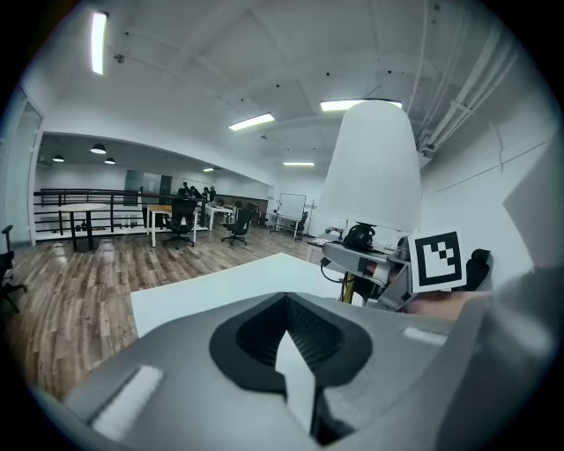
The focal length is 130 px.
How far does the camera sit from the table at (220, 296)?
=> around 41.0 centimetres
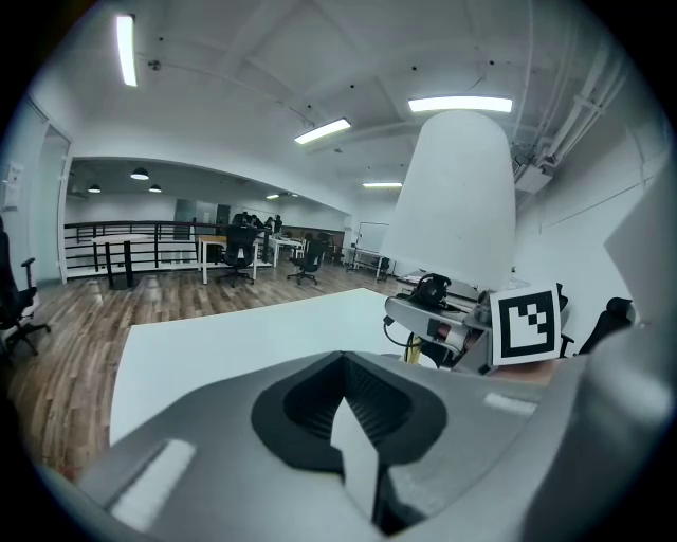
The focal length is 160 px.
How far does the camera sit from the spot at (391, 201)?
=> around 487.3 centimetres
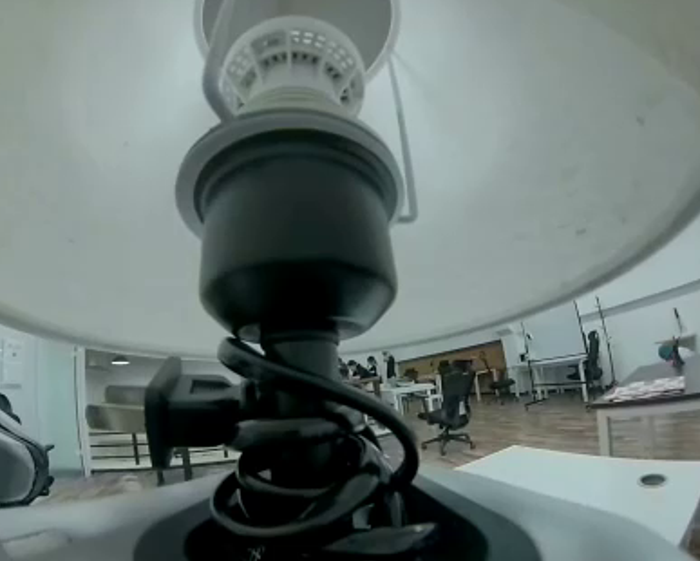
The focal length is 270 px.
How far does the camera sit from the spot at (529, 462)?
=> around 55.2 centimetres
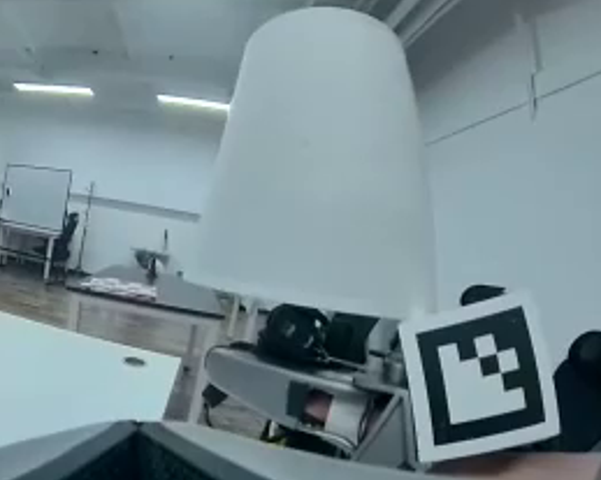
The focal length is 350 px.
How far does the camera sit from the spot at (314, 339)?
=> around 25.2 centimetres
